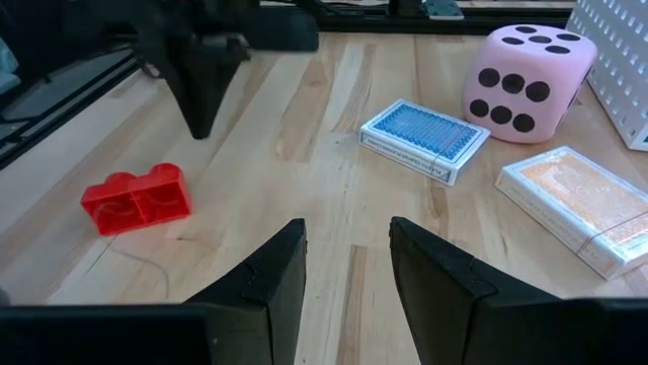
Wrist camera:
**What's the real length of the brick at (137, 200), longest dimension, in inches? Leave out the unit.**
2.5

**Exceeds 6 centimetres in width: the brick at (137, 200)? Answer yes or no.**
No.

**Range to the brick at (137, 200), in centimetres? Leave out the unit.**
22.2

